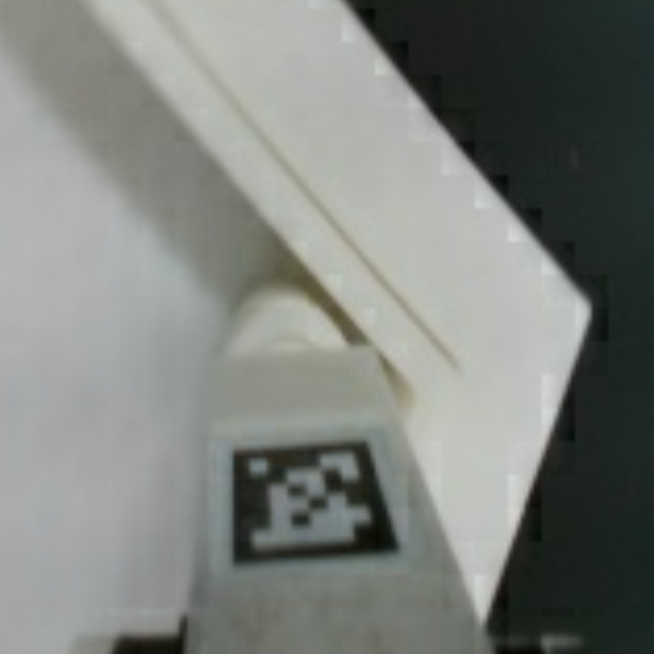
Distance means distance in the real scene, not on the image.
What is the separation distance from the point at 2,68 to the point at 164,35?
4.5cm

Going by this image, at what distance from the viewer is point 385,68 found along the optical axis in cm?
12.9

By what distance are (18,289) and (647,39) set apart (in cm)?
15.4

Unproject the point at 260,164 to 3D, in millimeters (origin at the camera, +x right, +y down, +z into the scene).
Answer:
(-13, -18, 126)

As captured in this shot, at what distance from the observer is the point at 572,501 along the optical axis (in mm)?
172

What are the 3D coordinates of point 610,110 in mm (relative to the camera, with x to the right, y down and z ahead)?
(69, -30, 168)

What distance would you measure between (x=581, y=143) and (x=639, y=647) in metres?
0.07

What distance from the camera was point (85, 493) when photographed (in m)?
0.15

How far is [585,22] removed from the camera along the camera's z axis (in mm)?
166

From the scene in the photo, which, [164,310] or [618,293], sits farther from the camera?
[618,293]

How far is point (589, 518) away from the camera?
0.568 ft

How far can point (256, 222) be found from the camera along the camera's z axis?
0.498ft

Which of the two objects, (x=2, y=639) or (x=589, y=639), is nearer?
(x=2, y=639)

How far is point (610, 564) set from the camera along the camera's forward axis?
0.573 feet

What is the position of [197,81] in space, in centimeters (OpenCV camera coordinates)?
(-2.5, -2.6, 12.4)

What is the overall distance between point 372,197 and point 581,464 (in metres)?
0.08

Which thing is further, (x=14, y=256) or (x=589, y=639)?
(x=589, y=639)

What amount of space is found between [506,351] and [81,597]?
0.10 meters

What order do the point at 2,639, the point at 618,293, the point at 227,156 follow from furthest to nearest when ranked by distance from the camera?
the point at 618,293 > the point at 2,639 > the point at 227,156

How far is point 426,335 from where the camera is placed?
13.4 cm

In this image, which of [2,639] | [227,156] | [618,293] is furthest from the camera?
[618,293]

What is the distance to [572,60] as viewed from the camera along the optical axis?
0.17 meters
